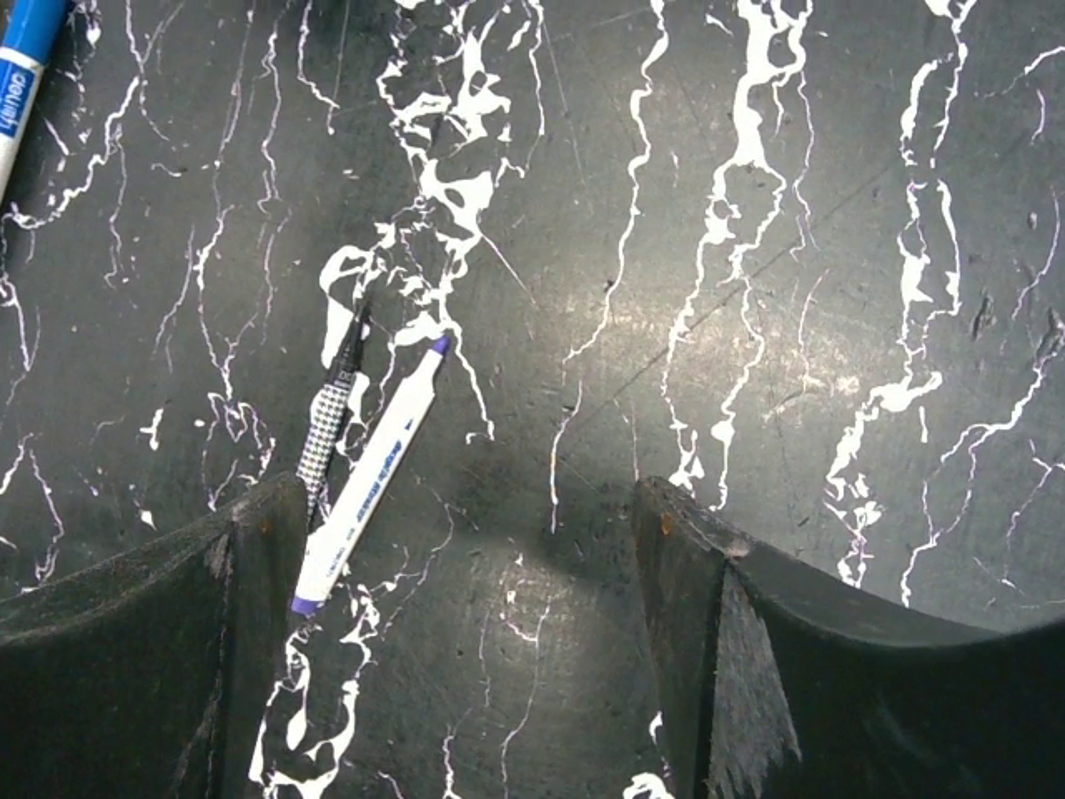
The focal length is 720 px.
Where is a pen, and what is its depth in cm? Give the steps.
Pixel: (333, 540)
Edges: (294, 611), (443, 339)
Apparent span = sqrt((443 - 294)**2 + (611 - 339)**2) = 310 px
Real span ~ 11.0 cm
Depth = focal length * real span / apparent span = 720 * 11.0 / 310 = 25.5 cm
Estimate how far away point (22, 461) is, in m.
0.290
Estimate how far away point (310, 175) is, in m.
0.273
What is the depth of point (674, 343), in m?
0.248
